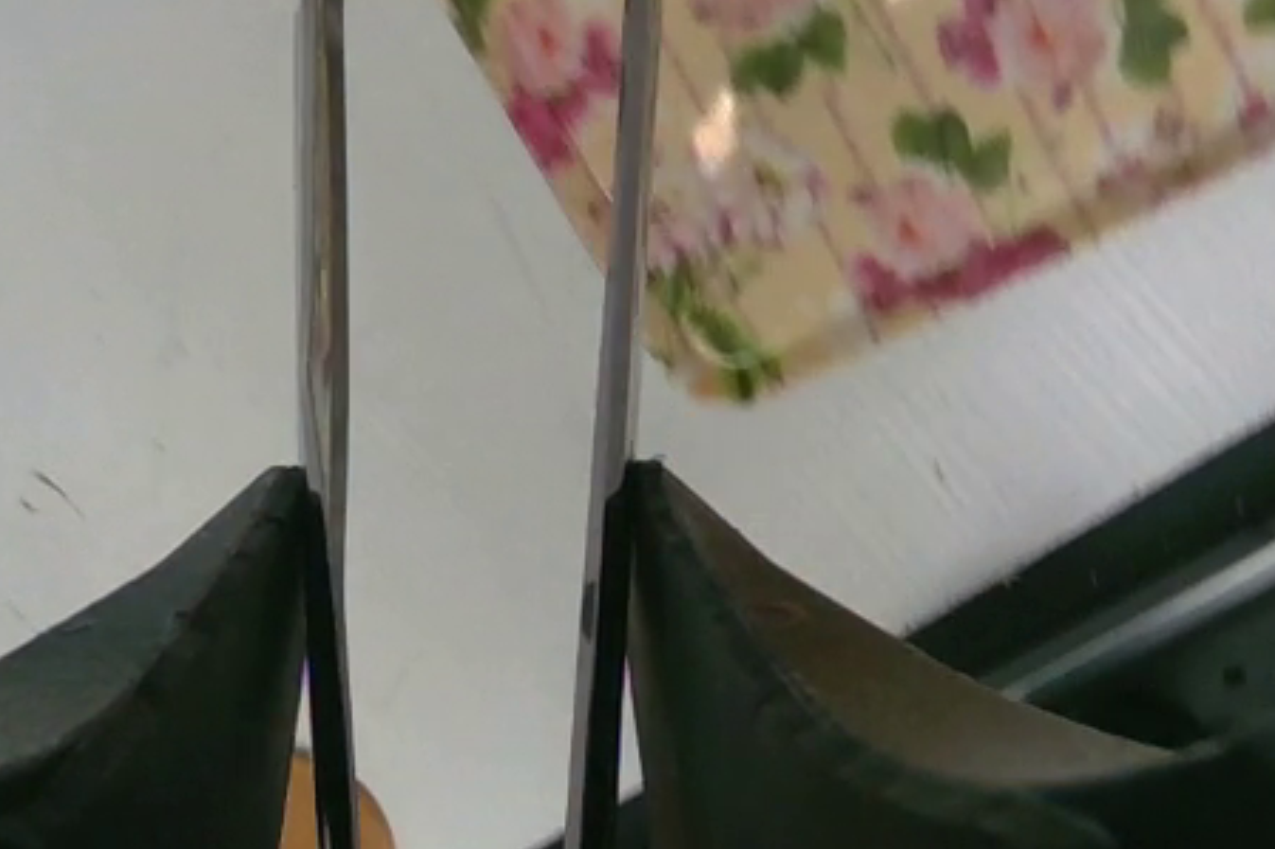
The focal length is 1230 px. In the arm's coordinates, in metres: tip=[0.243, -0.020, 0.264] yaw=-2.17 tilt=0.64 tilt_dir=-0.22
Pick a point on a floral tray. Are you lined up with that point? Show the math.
Floral tray: at (975, 129)
Going straight down, the gripper lands at: (691, 169)
Gap right in the picture ≈ 0.082 m
Gap up in the picture ≈ 0.015 m
Picture right, in the arm's axes = (cos(yaw), sin(yaw)) = (cos(-2.17), sin(-2.17)) = (-0.564, -0.826)
Picture up, in the arm's axes = (-sin(yaw), cos(yaw)) = (0.826, -0.564)
Move = gap right · picture right + gap up · picture up = 0.082 · (-0.564, -0.826) + 0.015 · (0.826, -0.564) = (-0.034, -0.076) m
Target = tip + move = (0.243, -0.020) + (-0.034, -0.076) = (0.209, -0.096) m
Length of the move = √((-0.034)² + (-0.076)²) = 0.083 m
Lined up (within 0.02 m)? 0.083 ≥ 0.02, so no
